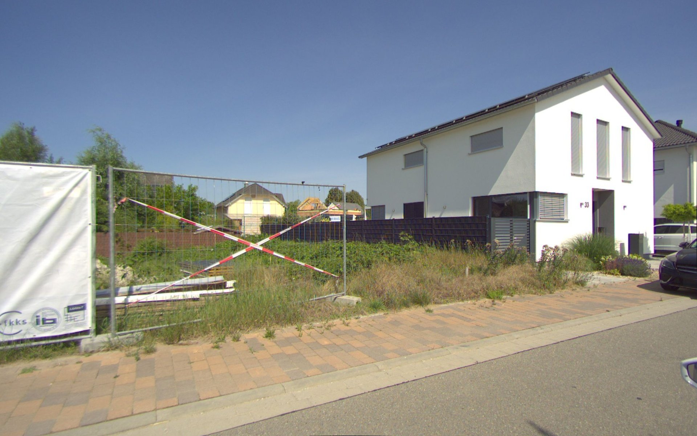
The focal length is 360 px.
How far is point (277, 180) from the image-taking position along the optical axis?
5.34m

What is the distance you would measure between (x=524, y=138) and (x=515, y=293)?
7.51 m

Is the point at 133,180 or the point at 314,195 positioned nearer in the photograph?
the point at 133,180

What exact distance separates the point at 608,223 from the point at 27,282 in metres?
18.2

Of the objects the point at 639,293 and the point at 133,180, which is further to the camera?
the point at 133,180

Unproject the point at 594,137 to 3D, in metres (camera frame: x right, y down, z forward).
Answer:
(10.03, -3.31, 14.76)

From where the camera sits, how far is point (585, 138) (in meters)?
14.2

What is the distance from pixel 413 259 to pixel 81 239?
22.9 ft

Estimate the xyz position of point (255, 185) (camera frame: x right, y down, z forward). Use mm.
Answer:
(-14337, -5110, 53433)

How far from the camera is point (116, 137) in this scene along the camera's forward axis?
30430 mm

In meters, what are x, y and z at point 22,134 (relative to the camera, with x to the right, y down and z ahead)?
(-24.97, -6.27, 27.14)

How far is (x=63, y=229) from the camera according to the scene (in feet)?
12.3

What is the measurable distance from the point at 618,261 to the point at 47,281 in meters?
13.4

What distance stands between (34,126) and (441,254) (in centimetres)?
3366

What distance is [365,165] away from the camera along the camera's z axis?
21879 mm

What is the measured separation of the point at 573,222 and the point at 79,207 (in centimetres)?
1513

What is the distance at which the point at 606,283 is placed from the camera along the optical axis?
28.2 ft

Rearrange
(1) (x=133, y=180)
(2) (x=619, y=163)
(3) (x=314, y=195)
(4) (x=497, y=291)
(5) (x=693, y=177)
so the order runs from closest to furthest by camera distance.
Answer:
(4) (x=497, y=291)
(2) (x=619, y=163)
(5) (x=693, y=177)
(1) (x=133, y=180)
(3) (x=314, y=195)

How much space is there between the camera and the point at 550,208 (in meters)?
13.2

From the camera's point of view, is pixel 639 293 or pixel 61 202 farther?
pixel 639 293

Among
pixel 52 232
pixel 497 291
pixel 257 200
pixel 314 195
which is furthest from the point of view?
pixel 314 195

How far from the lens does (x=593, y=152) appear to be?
48.1 feet

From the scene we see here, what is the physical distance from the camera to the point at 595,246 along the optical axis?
39.5 feet
